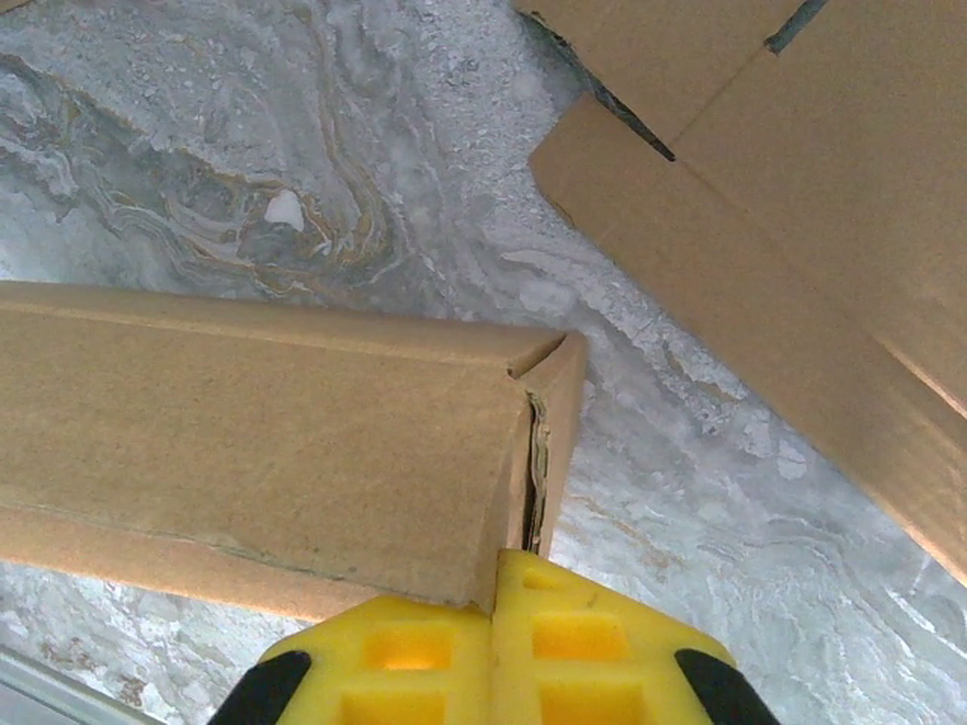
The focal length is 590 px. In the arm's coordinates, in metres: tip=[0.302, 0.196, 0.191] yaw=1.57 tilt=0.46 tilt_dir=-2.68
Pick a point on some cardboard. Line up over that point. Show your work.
Cardboard: pixel (299, 461)
Going straight down, the gripper lands at: (573, 427)
Error right in the picture ≈ -0.030 m
Error up in the picture ≈ 0.021 m, after correcting for the viewing angle (in raw pixels, the point is below the landing spot)
Picture right, in the arm's axes = (cos(yaw), sin(yaw)) = (cos(1.57), sin(1.57)) = (0.001, 1.000)
Picture up, in the arm's axes = (-sin(yaw), cos(yaw)) = (-1.000, 0.001)
Move = error right · picture right + error up · picture up = -0.030 · (0.001, 1.000) + 0.021 · (-1.000, 0.001) = (-0.021, -0.030) m
Target = tip + move = (0.302, 0.196) + (-0.021, -0.030) = (0.281, 0.166) m
Length of the move = √((-0.021)² + (-0.030)²) = 0.037 m
Lined up before the move (within 0.02 m)? 0.037 ≥ 0.02, so no
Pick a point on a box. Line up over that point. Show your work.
Box: pixel (797, 234)
Going straight down, the gripper lands at: (573, 427)
Error right in the picture ≈ 0.090 m
Error up in the picture ≈ 0.079 m
Picture right, in the arm's axes = (cos(yaw), sin(yaw)) = (cos(1.57), sin(1.57)) = (0.001, 1.000)
Picture up, in the arm's axes = (-sin(yaw), cos(yaw)) = (-1.000, 0.001)
Move = error right · picture right + error up · picture up = 0.090 · (0.001, 1.000) + 0.079 · (-1.000, 0.001) = (-0.079, 0.090) m
Target = tip + move = (0.302, 0.196) + (-0.079, 0.090) = (0.223, 0.286) m
Length of the move = √((-0.079)² + 0.090²) = 0.120 m
Lined up before the move (within 0.02 m)? 0.120 ≥ 0.02, so no
